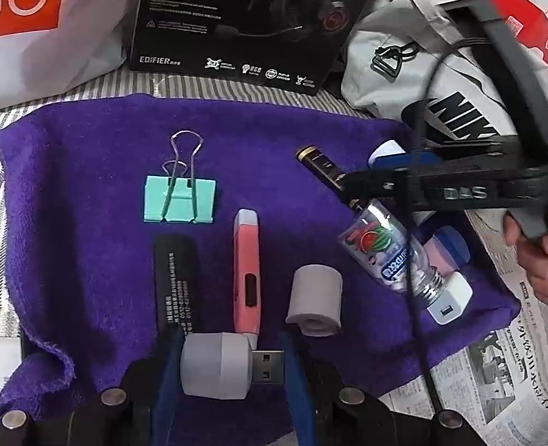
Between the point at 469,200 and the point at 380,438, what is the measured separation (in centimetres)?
12.6

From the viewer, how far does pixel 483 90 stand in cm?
30.5

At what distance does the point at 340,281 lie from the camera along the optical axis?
7.21 inches

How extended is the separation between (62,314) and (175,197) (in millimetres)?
93

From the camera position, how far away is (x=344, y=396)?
0.077 metres

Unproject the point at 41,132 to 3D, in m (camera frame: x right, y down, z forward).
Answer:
(-0.135, -0.057, 0.160)

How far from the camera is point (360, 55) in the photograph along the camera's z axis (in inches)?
13.27

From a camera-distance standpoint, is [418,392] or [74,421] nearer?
[74,421]

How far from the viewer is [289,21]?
282 mm

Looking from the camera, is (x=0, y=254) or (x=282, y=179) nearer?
(x=0, y=254)

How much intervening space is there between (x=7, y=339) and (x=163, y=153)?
0.154 meters

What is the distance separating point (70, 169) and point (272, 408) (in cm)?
17.9

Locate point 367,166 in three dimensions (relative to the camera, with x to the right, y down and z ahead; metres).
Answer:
(0.082, -0.049, 0.281)

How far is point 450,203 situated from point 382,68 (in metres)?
0.234

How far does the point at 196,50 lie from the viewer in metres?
0.284

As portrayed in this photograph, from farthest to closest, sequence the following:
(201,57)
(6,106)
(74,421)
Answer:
1. (201,57)
2. (6,106)
3. (74,421)

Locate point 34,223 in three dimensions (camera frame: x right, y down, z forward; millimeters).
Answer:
(-114, -2, 133)

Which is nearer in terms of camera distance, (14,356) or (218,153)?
(14,356)

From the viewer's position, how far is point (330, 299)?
0.561 feet

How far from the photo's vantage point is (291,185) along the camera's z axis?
0.252 meters

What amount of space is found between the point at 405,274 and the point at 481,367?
0.125 metres

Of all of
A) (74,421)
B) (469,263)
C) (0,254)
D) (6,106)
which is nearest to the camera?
(74,421)

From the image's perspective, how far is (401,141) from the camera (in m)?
0.315
